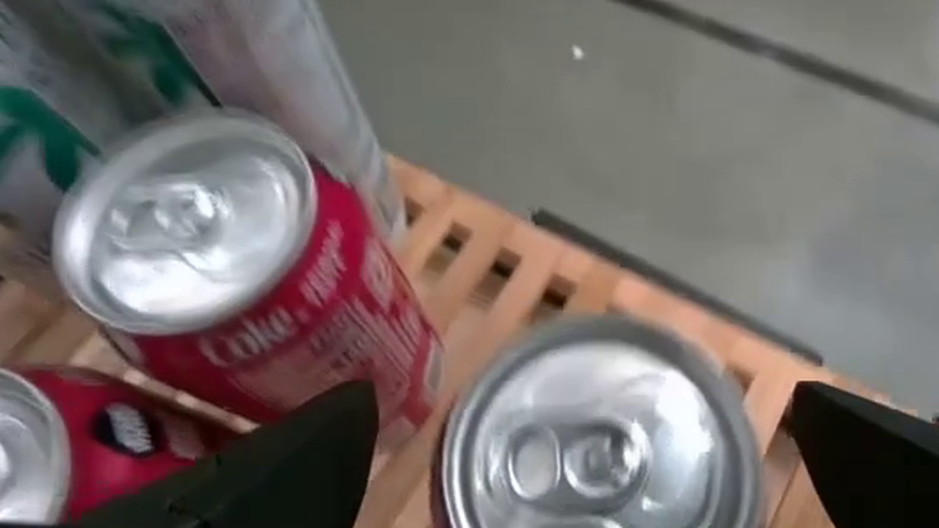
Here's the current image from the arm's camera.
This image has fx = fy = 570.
Input: In the displayed image, does the red can at (77,436) lie down or up relative to the green aluminium drink can at (45,110)?
Output: down
Input: Gripper needs clearance from the green aluminium drink can at (45,110). Right or left?
Output: right
Input: Horizontal centring check: should the red can at (77,436) move left or right, with the camera held still?
Output: right
